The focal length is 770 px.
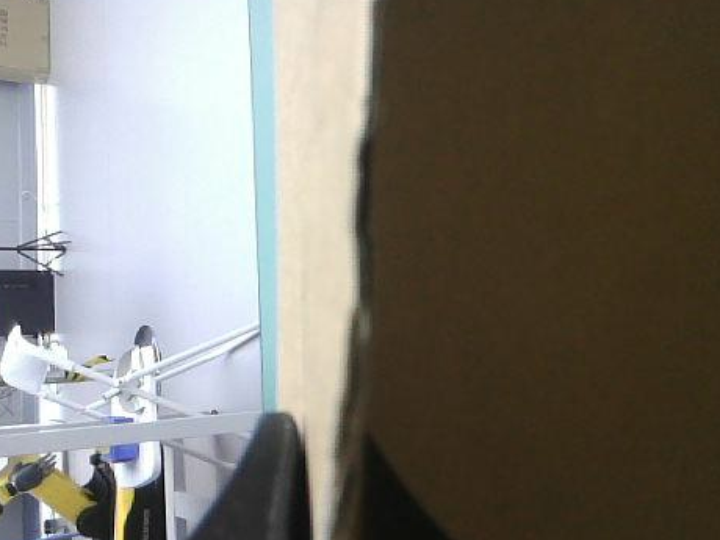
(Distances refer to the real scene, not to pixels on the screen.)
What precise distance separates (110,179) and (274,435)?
323.6cm

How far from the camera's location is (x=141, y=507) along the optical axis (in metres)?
2.640

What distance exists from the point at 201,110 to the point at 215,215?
1.192 feet

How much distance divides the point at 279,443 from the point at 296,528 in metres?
0.016

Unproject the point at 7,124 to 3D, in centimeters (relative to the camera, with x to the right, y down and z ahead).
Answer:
(-166.3, -68.8, 355.7)

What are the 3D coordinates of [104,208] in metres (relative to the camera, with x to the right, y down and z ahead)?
(-1.085, -0.260, 3.219)

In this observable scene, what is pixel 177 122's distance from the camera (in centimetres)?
260.1

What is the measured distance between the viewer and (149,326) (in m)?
2.771

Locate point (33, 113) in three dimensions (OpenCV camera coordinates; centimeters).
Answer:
(-156.3, -75.2, 362.2)

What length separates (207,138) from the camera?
2.402m

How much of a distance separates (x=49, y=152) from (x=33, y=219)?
343 millimetres

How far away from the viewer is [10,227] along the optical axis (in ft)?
11.570

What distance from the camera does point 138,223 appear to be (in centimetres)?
289.2

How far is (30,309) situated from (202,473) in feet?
5.201

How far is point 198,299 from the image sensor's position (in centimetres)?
244.8

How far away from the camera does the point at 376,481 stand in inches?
3.66

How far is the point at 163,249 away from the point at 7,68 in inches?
60.15

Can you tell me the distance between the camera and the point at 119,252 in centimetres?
305.0
